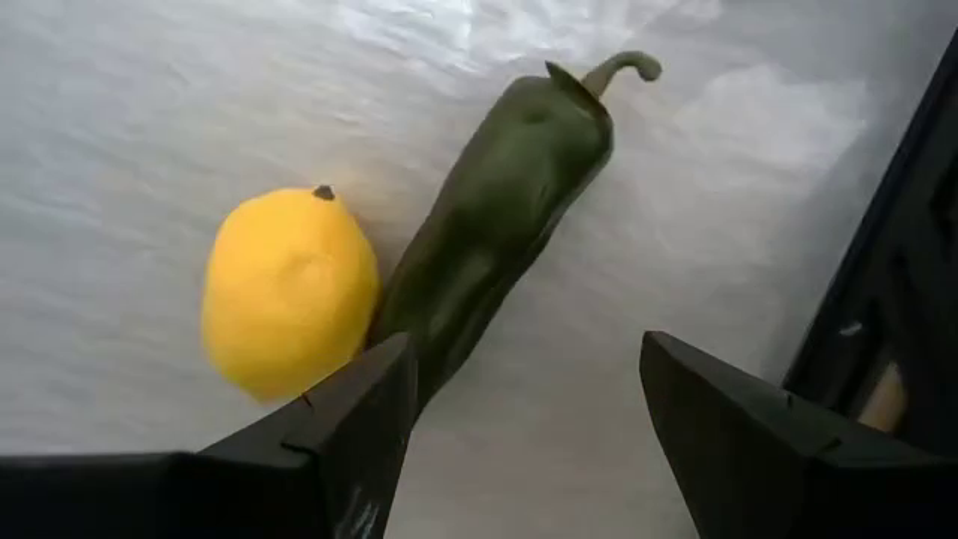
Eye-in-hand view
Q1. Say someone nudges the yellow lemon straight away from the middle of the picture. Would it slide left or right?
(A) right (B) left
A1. B

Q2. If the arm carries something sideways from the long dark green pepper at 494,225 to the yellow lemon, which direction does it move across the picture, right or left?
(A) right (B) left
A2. B

